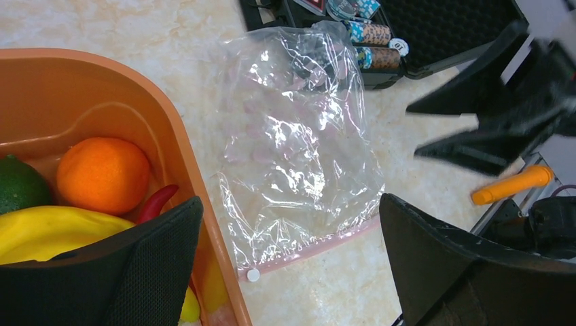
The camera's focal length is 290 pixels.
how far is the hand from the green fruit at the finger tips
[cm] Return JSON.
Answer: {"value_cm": 23.8}
